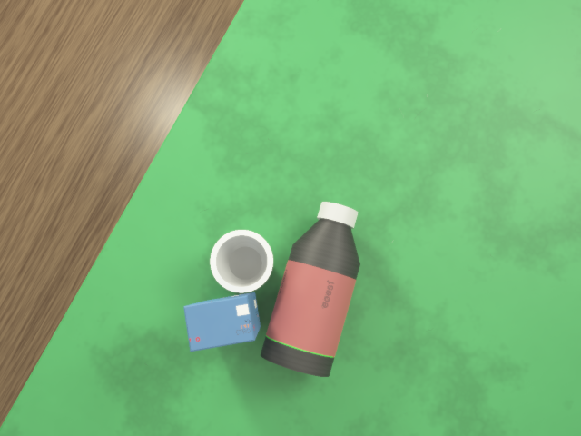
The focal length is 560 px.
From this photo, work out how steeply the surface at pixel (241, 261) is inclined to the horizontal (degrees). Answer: 0°
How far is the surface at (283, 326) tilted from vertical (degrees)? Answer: 51°
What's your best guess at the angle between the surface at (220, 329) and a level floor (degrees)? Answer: 0°
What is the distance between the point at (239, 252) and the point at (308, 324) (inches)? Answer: 3.6 inches
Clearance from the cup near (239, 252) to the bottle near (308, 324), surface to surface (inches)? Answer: 0.4 inches
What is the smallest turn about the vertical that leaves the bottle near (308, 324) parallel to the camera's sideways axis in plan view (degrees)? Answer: 74°
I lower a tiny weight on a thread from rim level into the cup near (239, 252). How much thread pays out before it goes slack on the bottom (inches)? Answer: 1.8 inches
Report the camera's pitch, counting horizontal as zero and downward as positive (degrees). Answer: 83°
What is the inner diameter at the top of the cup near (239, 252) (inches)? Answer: 1.5 inches
